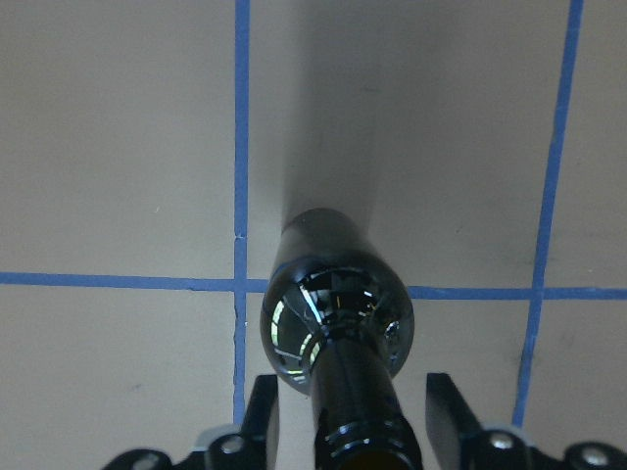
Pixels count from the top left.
Operator: Camera distance of the surface at (111, 50)? Round it.
Robot: 32cm
Operator: In this picture, how far from the camera is the surface at (31, 219)? Round it.
Robot: 35cm
Operator: What is the distance between the surface at (207, 32) and the surface at (111, 50), measured point to point? Round it.
Robot: 7cm
Operator: Check which of the surface at (207, 32) and the surface at (25, 446) is farther from the camera.
Robot: The surface at (25, 446)
